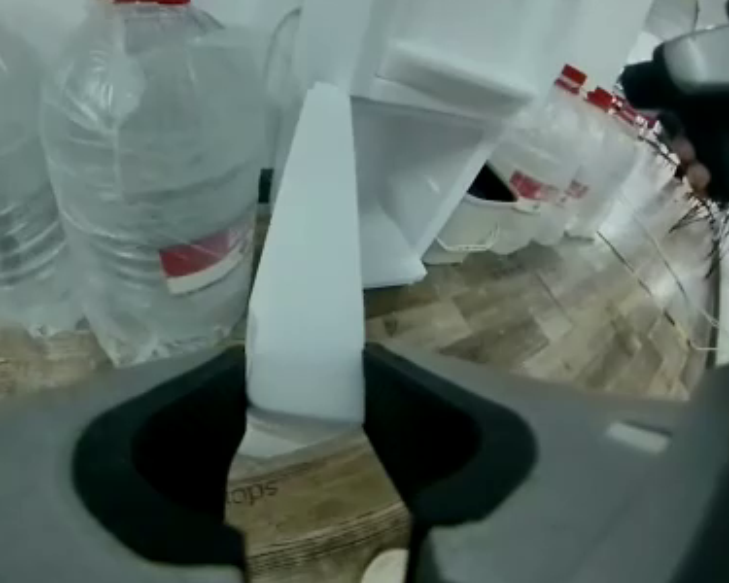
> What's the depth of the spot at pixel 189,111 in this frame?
6.8 inches.
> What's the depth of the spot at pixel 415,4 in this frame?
7.8 inches.
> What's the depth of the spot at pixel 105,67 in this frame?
4.4 inches.
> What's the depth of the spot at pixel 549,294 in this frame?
32.6 inches.
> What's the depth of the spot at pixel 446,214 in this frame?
21.3 inches.
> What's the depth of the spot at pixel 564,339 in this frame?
29.5 inches.
